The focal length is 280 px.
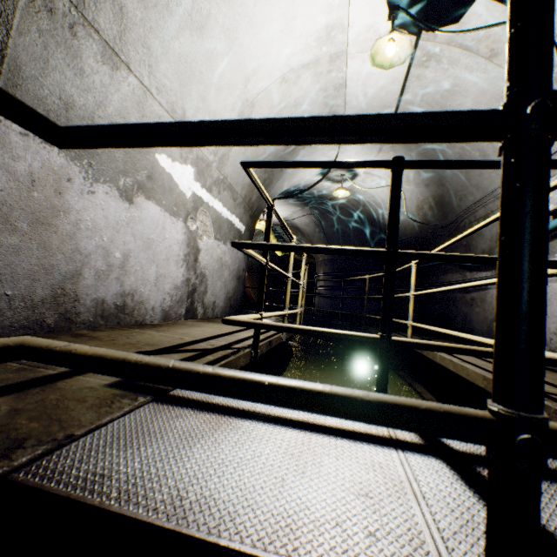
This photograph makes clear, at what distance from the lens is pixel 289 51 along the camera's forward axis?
3.59 meters

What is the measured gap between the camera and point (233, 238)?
5.27 m

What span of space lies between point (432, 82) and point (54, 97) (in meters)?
4.59

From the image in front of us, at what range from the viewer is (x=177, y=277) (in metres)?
3.58

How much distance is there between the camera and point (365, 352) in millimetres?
7133

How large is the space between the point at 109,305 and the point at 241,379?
256 cm

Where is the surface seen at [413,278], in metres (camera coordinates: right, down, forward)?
(2.15, 0.01, 4.42)

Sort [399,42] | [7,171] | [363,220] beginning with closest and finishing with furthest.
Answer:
1. [7,171]
2. [399,42]
3. [363,220]

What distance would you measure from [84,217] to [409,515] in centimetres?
265

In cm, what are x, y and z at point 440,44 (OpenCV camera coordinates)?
(203, -292, 348)

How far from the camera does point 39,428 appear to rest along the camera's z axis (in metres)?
0.75

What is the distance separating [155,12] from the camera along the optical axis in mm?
2371

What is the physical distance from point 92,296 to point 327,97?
4510 millimetres

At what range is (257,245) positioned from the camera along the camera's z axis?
1.64 m

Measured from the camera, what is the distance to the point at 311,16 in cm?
327

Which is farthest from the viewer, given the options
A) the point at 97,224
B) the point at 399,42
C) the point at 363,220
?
the point at 363,220

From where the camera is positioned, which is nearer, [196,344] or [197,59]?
[196,344]

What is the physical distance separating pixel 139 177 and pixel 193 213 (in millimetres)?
1067

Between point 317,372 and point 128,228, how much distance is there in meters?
4.48

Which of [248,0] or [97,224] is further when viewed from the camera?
[248,0]

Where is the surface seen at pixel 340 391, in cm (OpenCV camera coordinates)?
(10, 18, 44)

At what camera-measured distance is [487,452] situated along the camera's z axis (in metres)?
0.40

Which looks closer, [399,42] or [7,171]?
[7,171]
